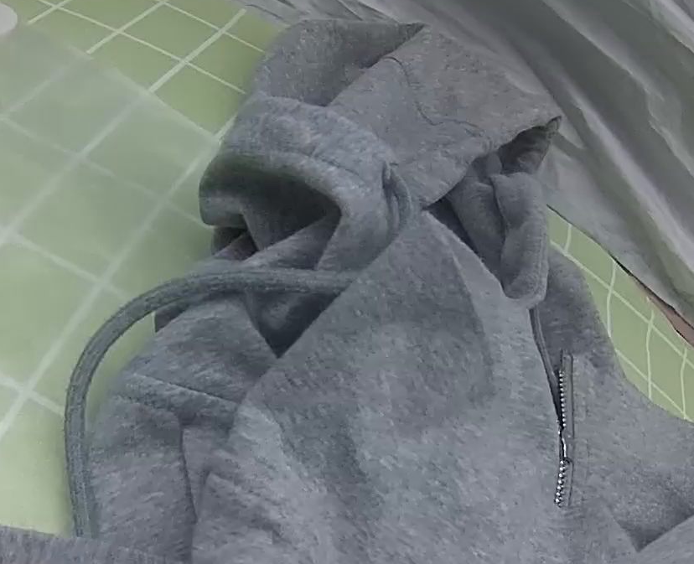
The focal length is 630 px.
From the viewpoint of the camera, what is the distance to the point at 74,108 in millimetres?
235

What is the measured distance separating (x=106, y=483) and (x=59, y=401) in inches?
1.24

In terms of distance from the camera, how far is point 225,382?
0.518ft

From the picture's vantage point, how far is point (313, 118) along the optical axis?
17.9 centimetres

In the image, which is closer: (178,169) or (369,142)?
(369,142)

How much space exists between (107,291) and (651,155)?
1.045 feet

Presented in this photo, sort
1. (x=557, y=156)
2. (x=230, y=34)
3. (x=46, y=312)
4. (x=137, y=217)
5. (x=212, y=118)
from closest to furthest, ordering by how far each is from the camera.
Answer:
(x=46, y=312) → (x=137, y=217) → (x=212, y=118) → (x=230, y=34) → (x=557, y=156)

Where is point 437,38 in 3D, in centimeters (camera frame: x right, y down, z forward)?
(5.4, -14.1, 33.7)

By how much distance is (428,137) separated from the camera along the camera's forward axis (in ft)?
0.924

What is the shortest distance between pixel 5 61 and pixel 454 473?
243 mm

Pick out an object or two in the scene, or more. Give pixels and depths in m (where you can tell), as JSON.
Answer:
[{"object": "short zip", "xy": [565, 428]}, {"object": "grey hoodie", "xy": [400, 395], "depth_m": 0.162}, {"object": "drawstring", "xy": [82, 383], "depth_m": 0.167}]

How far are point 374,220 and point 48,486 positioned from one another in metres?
0.116

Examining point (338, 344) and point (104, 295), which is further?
point (104, 295)

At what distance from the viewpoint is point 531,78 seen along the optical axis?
0.352m

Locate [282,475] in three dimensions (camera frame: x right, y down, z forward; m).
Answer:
(-0.015, 0.044, 0.138)

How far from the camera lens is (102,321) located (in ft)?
0.611

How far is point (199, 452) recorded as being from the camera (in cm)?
14.9

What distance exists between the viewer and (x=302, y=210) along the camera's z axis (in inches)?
7.10
